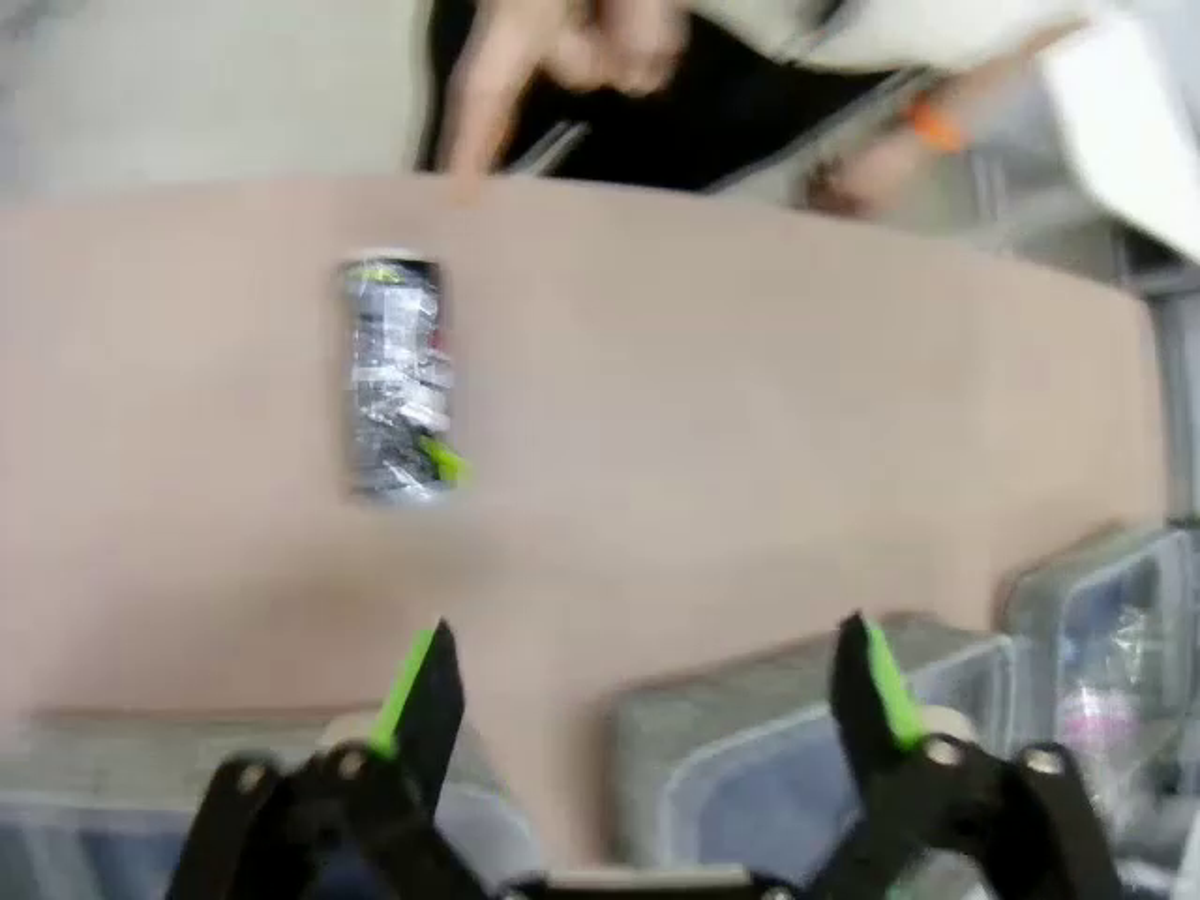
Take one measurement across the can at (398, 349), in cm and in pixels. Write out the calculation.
True span ≈ 11.3 cm
Endpoints: (391, 250), (409, 503)
Apparent span = sqrt((409 - 391)^2 + (503 - 250)^2) = 254 px
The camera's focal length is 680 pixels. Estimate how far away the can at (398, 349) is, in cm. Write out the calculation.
Distance = focal length * true span / apparent span = 680 * 11.3 / 254 = 30.3 cm
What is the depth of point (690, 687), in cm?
37.0
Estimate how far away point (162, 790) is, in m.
0.21
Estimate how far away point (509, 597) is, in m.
0.35
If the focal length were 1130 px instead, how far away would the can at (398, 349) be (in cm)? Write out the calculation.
Distance = focal length * true span / apparent span = 1130 * 11.3 / 254 = 50.3 cm
